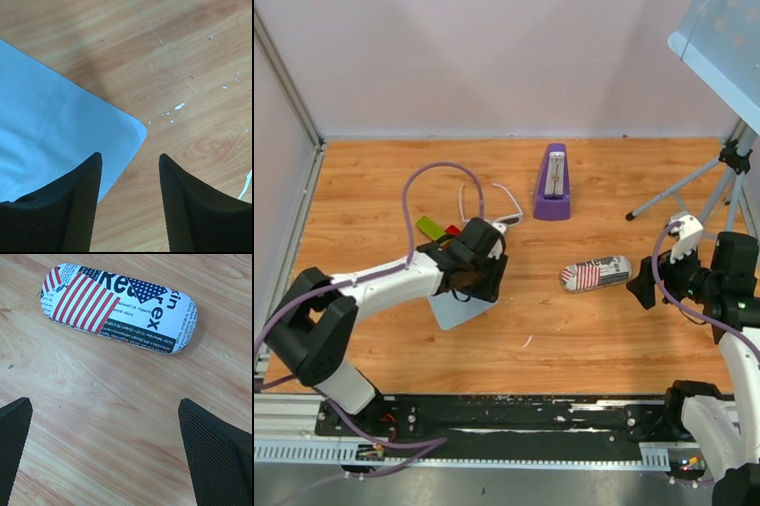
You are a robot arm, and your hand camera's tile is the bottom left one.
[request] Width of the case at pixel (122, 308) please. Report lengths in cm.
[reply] About 6.0 cm.
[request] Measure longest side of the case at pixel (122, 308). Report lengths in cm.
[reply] About 16.0 cm.
